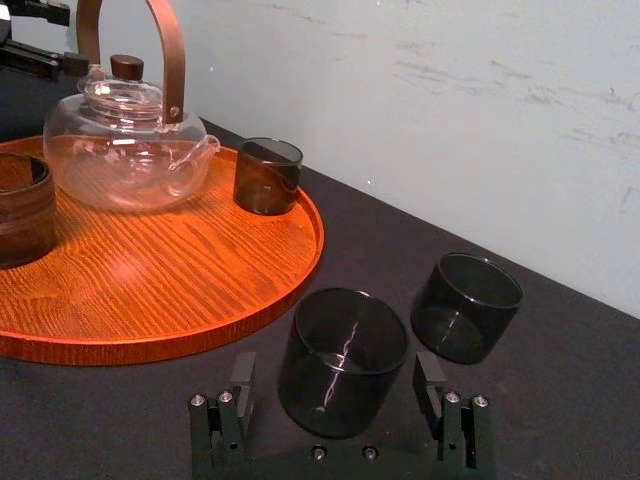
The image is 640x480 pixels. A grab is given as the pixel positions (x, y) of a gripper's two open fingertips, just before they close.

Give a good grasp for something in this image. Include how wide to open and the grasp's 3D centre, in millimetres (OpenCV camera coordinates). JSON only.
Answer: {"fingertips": [[270, 333], [411, 391]], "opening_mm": 88, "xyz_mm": [10, 68, 231]}

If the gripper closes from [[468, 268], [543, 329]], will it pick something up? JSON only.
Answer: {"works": false, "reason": "slips"}

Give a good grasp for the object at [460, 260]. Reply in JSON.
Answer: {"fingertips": [[415, 277], [519, 334]]}

